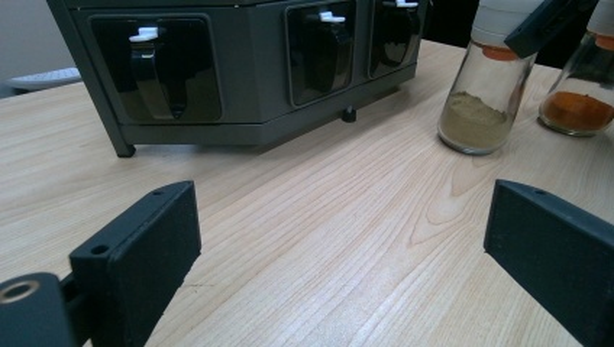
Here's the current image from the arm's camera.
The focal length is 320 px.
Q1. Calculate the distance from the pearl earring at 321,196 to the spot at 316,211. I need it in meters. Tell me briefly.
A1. I can't find the pearl earring in this picture.

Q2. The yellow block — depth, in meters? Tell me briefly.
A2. I can't find the yellow block in this picture.

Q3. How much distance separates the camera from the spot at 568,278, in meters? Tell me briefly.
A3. 0.072 m.

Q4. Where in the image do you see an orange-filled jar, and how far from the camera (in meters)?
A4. 584,90, 0.293 m

